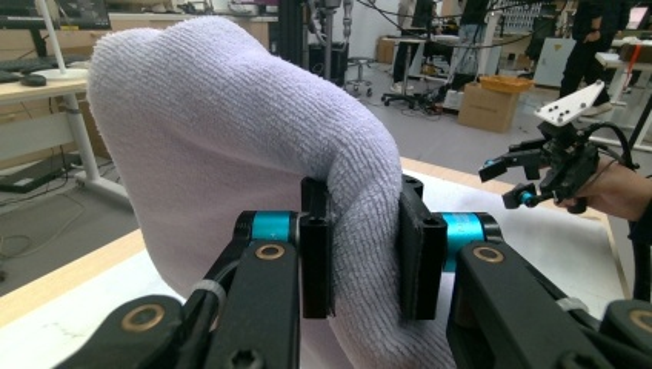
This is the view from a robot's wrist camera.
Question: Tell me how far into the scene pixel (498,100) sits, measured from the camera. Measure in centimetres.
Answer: 294.0

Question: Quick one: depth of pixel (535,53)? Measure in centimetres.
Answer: 391.0

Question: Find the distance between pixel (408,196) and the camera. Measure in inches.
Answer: 3.6

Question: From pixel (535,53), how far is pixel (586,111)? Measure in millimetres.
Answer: 4360

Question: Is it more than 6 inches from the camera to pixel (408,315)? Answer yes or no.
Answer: No.

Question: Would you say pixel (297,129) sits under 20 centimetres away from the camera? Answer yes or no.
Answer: Yes.

